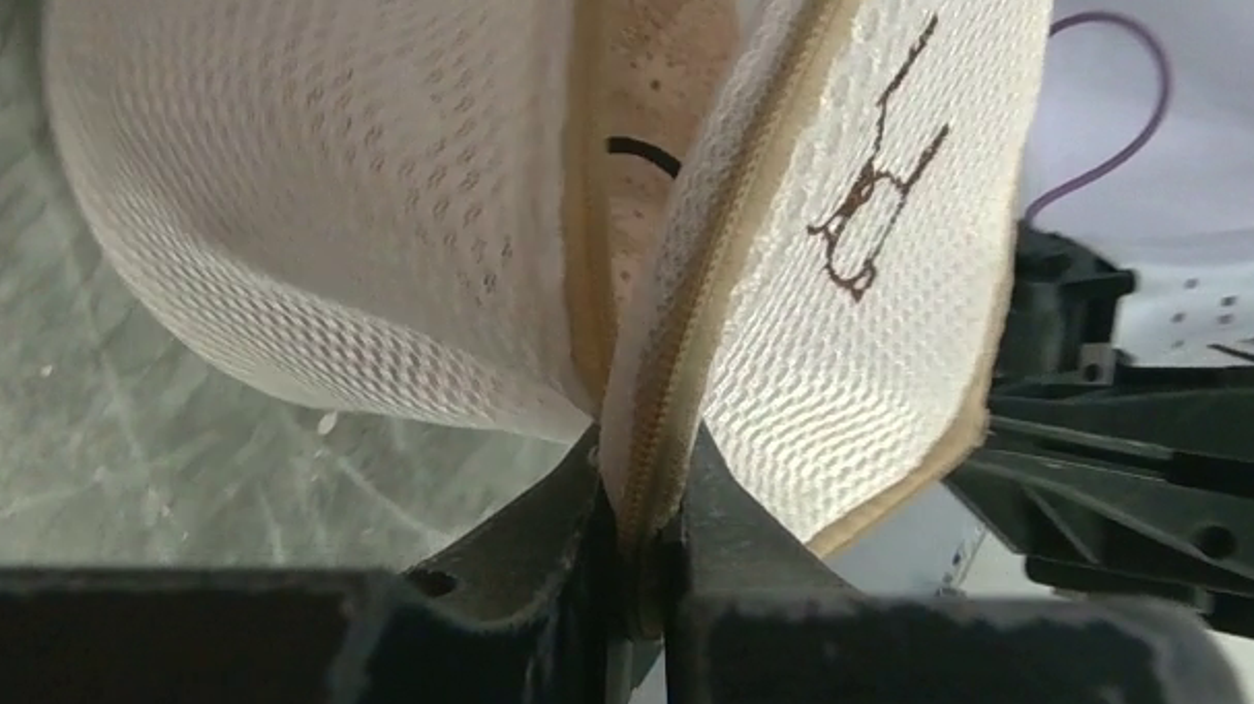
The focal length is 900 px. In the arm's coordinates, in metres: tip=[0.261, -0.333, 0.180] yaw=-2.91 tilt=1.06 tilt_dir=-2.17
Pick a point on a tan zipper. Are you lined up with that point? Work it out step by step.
Tan zipper: pixel (672, 374)
Where the gripper would land if it went straight down: (209, 280)
Error right in the picture ≈ -0.035 m, after correcting for the viewing angle (in raw pixels, the point is right of the landing spot)
Error up in the picture ≈ 0.024 m, after correcting for the viewing angle (in raw pixels, the point is below the landing spot)
Picture right, in the arm's axes = (cos(yaw), sin(yaw)) = (cos(-2.91), sin(-2.91)) = (-0.973, -0.230)
Picture up, in the arm's axes = (-sin(yaw), cos(yaw)) = (0.230, -0.973)
Move = error right * picture right + error up * picture up = -0.035 * (-0.973, -0.230) + 0.024 * (0.230, -0.973) = (0.040, -0.015) m
Target = tip + move = (0.261, -0.333) + (0.040, -0.015) = (0.301, -0.348) m
Distance to move = sqrt(0.040^2 + (-0.015)^2) = 0.043 m
Lined up (within 0.02 m)? 0.043 >= 0.02, so no
